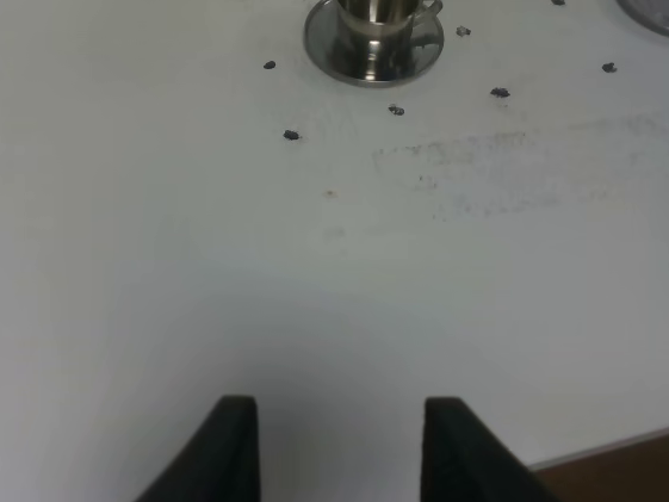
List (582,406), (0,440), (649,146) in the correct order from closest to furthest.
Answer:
(0,440) → (582,406) → (649,146)

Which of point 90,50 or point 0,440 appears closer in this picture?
point 0,440

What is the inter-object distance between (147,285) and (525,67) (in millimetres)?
282

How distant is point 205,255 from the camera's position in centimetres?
38.5

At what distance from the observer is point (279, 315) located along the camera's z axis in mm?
367

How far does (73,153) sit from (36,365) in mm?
135

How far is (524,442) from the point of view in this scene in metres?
0.34

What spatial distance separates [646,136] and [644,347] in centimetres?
14.8

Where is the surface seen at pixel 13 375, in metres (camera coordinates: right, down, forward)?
(-0.151, 0.058, 0.342)

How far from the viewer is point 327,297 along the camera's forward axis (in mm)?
374

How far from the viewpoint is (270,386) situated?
34.6cm

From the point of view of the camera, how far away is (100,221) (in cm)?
39.4

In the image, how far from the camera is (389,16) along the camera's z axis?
47.4 centimetres

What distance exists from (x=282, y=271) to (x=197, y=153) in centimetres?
9.7

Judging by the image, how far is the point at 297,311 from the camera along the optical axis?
36.9 centimetres

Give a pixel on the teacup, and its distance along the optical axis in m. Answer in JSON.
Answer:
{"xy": [376, 0], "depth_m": 0.473}

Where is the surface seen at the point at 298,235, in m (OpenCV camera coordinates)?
(-0.020, -0.009, 0.395)
